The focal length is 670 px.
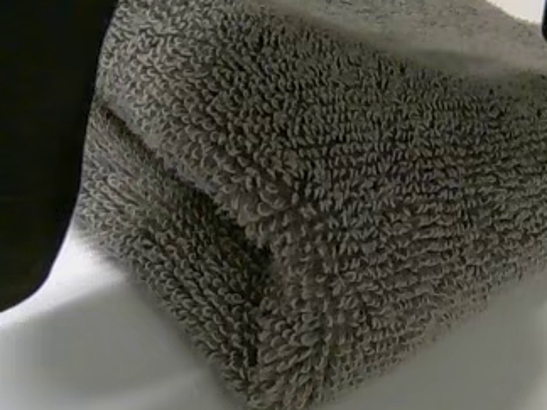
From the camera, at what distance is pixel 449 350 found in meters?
0.234

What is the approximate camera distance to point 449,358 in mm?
231

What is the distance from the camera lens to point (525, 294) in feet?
0.864

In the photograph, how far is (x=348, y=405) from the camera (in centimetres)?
21.1
